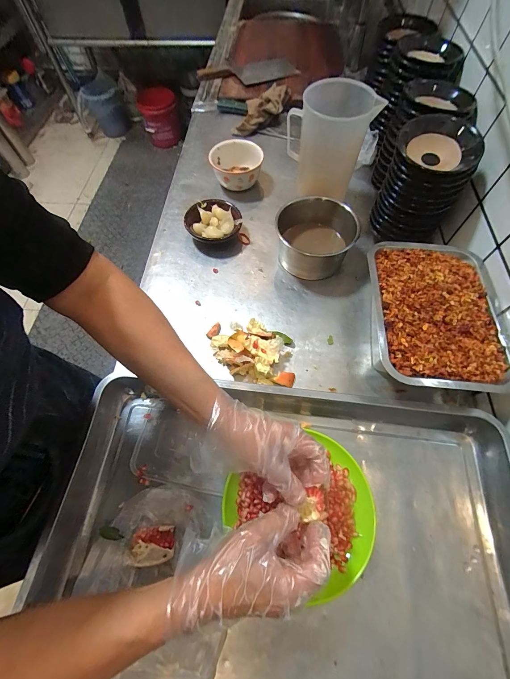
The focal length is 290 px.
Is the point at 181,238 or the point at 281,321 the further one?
the point at 181,238

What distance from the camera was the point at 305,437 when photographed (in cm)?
32.8

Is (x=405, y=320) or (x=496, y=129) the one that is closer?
(x=405, y=320)

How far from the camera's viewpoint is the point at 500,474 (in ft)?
1.284

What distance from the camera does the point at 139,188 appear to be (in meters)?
1.940

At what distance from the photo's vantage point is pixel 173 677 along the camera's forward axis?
0.269 m

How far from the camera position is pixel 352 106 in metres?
0.541

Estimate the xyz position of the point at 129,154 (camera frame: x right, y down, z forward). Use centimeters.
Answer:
(-90.2, -133.2, 205.9)

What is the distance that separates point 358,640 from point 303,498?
20.2cm

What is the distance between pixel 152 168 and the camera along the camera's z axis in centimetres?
196.8

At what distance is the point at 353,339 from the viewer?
520mm

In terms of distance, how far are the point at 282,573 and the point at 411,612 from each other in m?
0.225

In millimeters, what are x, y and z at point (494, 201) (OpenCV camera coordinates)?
(400, -230, 480)

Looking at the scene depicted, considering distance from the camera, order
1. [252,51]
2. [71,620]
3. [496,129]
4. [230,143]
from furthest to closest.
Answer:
1. [252,51]
2. [230,143]
3. [496,129]
4. [71,620]

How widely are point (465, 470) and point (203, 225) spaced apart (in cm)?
63.2

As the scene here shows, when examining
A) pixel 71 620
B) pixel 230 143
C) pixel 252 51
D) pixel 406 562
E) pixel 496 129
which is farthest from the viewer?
pixel 252 51

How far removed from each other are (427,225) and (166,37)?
186.1 cm

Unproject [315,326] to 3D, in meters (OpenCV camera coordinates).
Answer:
(0.114, -0.024, 0.535)

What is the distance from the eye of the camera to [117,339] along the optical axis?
307 millimetres

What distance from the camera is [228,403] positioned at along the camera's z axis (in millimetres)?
318

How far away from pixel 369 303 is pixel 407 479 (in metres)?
0.304

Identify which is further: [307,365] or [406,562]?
[307,365]

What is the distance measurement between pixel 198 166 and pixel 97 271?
0.589m
